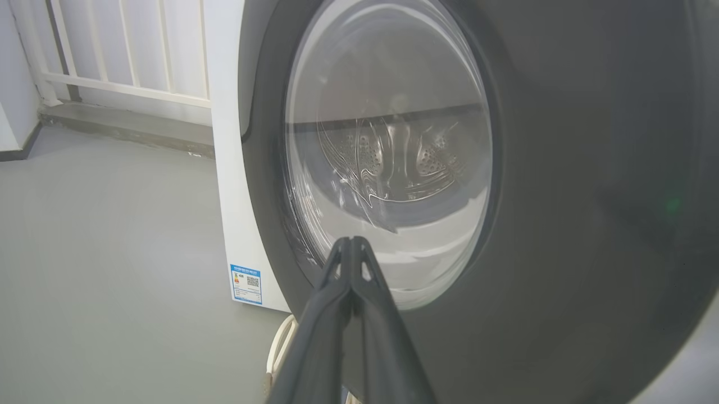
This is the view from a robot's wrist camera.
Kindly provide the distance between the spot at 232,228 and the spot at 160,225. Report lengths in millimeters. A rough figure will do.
489
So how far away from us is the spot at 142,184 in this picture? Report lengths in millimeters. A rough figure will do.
1030
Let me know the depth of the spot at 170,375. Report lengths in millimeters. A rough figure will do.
491
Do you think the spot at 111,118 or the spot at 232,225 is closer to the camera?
spot at 232,225
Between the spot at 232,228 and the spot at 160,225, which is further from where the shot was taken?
spot at 160,225
